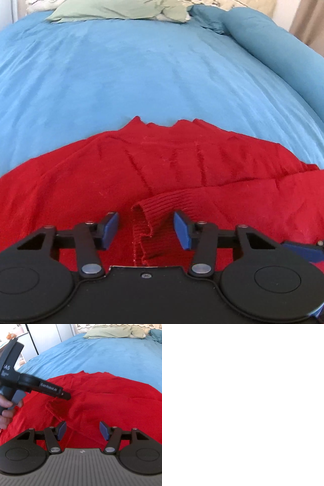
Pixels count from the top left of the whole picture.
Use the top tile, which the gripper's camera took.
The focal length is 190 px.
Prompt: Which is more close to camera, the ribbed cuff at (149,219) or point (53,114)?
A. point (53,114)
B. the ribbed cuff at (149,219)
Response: B. the ribbed cuff at (149,219)

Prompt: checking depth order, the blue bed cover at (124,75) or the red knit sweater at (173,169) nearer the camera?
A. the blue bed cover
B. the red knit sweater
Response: B. the red knit sweater

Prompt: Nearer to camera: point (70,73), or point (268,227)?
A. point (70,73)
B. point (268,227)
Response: B. point (268,227)

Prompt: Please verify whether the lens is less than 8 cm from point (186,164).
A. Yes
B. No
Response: B. No

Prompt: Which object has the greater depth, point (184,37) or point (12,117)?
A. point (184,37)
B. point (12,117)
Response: A. point (184,37)

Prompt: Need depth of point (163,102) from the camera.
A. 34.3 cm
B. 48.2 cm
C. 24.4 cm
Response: C. 24.4 cm

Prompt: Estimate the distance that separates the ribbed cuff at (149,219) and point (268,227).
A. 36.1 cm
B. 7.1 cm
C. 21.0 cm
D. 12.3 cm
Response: D. 12.3 cm

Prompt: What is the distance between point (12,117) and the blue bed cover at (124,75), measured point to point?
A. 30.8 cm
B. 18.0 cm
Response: B. 18.0 cm

